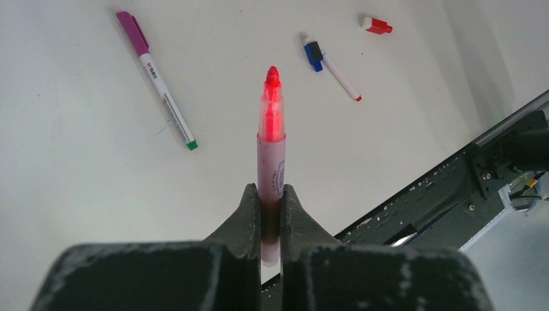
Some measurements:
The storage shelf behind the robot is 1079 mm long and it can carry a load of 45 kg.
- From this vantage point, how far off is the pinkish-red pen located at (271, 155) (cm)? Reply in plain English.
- Along the camera's viewing axis, the pinkish-red pen located at (271, 155) is 10.2 cm out.
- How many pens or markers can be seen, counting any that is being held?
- There are three pens or markers.
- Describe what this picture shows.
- A black gripper holds a pinkish-red marker over a white surface where a purple and white marker, a small white marker with a blue cap, and a loose red cap are lying.
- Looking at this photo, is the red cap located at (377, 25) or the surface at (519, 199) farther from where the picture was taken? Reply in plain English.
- Of the two, the red cap located at (377, 25) and the surface at (519, 199), the farther is the surface at (519, 199).
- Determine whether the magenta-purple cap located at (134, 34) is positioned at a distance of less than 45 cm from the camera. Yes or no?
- Yes
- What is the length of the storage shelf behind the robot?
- 1079 mm
